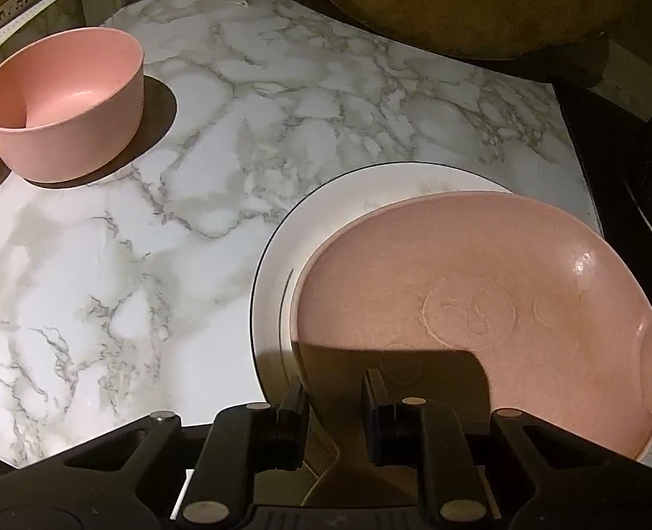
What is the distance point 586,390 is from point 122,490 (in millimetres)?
204

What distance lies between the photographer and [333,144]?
0.964 ft

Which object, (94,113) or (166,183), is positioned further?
(166,183)

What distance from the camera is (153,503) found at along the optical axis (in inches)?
2.62

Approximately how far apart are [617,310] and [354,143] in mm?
201

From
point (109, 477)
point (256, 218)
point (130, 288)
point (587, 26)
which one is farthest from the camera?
point (587, 26)

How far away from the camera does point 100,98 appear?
27.1cm

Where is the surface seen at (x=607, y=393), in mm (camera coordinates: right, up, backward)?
(141, -64, -180)

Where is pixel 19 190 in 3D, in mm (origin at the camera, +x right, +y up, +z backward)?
(-195, 49, -228)

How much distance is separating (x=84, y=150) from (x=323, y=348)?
176 millimetres

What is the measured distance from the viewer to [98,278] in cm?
20.9

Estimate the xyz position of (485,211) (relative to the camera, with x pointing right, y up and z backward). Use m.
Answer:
(0.078, 0.026, -0.204)

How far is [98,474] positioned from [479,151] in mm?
332

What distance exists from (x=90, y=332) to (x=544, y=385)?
0.722 ft

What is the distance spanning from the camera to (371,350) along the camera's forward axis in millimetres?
170

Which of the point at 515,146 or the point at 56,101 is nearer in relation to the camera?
the point at 56,101

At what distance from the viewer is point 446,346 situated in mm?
183

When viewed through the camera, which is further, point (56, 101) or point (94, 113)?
point (56, 101)

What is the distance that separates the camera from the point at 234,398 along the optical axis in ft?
0.626

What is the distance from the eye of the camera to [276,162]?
0.275 meters

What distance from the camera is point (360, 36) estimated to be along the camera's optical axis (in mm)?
393

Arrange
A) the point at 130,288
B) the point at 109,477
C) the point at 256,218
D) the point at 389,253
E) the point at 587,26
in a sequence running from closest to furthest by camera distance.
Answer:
the point at 109,477 → the point at 389,253 → the point at 130,288 → the point at 256,218 → the point at 587,26

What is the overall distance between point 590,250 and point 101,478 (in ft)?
0.762
